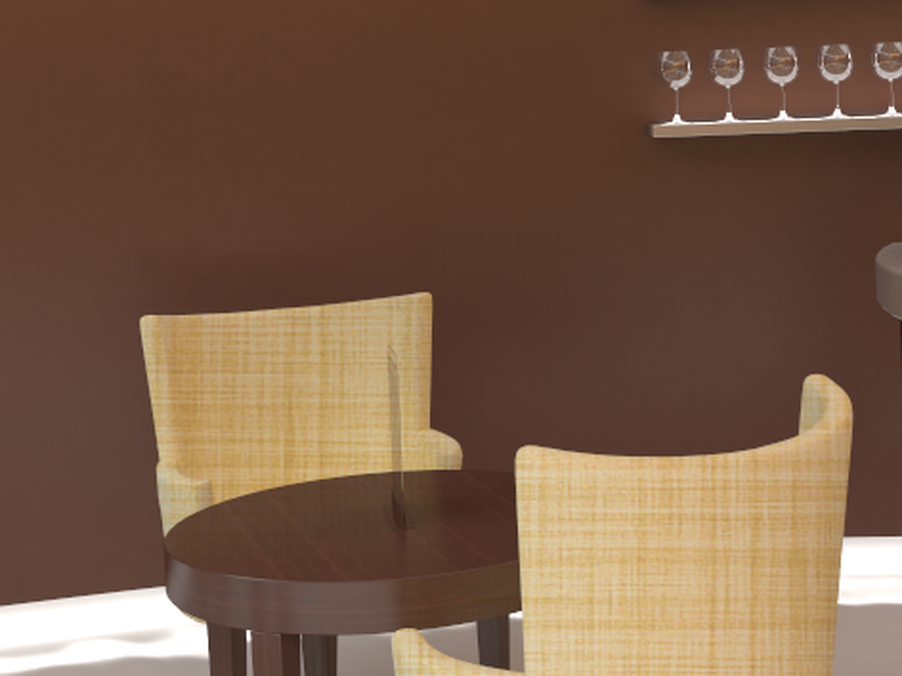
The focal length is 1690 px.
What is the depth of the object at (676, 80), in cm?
514.2
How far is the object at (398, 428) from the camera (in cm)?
338.4
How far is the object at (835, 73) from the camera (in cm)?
512.5
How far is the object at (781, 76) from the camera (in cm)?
513.6
